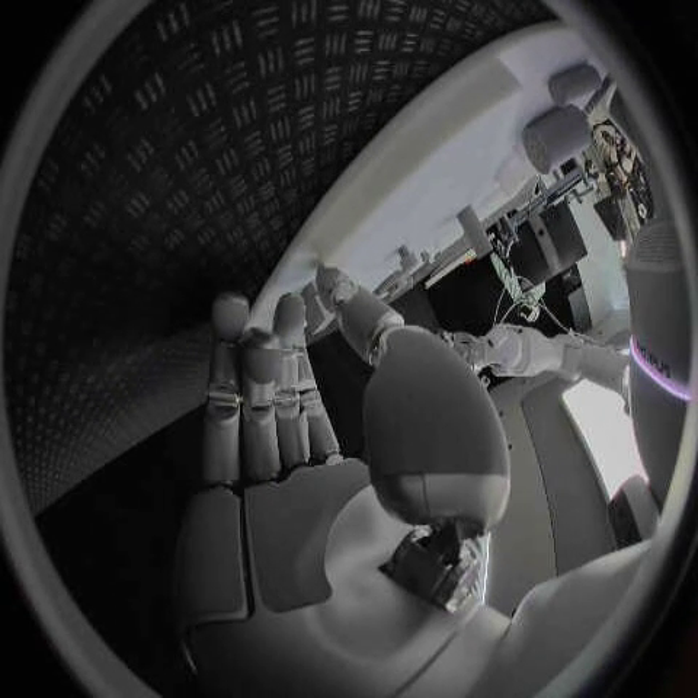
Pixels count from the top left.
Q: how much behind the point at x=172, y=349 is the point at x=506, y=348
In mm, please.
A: 304 mm
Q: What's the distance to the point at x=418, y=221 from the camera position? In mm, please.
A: 109 mm
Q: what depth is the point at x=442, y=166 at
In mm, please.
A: 64 mm
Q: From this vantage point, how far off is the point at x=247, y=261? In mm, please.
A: 83 mm
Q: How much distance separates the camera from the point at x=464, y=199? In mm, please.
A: 116 mm
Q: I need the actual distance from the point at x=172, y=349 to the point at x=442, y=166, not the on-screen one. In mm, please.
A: 162 mm
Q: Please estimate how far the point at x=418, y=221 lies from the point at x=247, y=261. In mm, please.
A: 101 mm
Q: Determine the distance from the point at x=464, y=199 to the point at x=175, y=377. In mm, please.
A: 250 mm
